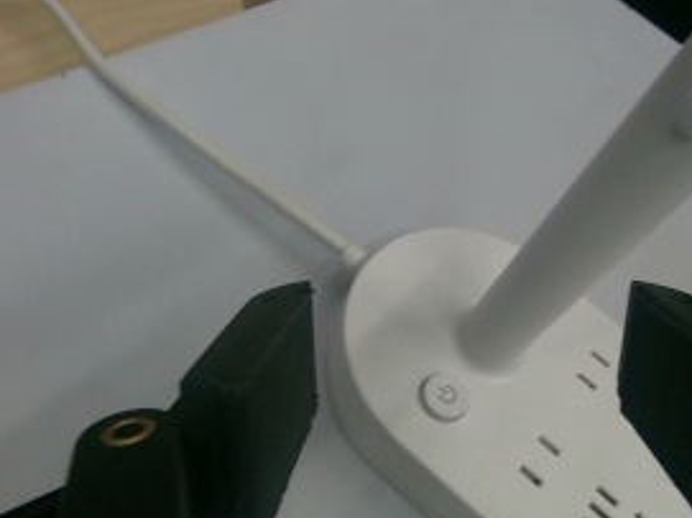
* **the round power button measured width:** 1.6 cm
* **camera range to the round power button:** 17.4 cm
